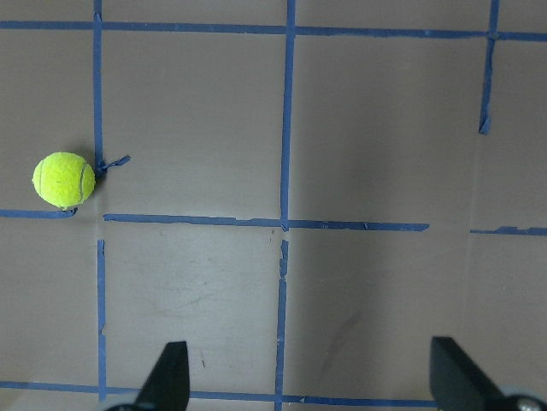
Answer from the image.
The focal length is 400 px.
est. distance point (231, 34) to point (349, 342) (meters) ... 0.422
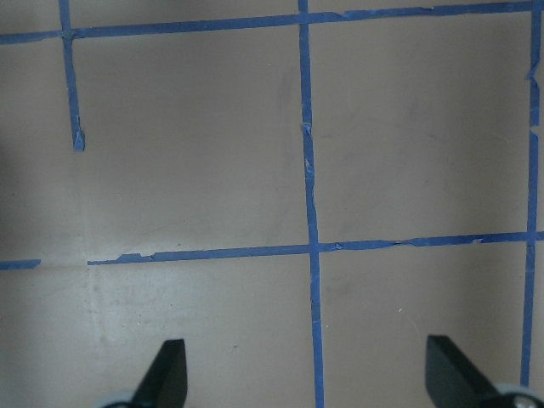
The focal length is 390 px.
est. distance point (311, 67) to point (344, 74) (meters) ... 0.035
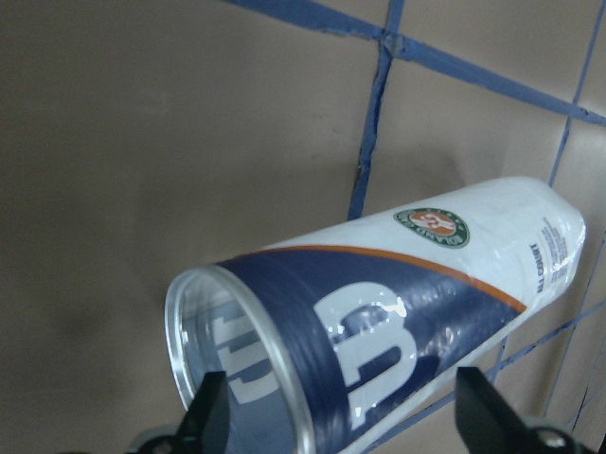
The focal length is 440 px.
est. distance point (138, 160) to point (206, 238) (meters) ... 0.038
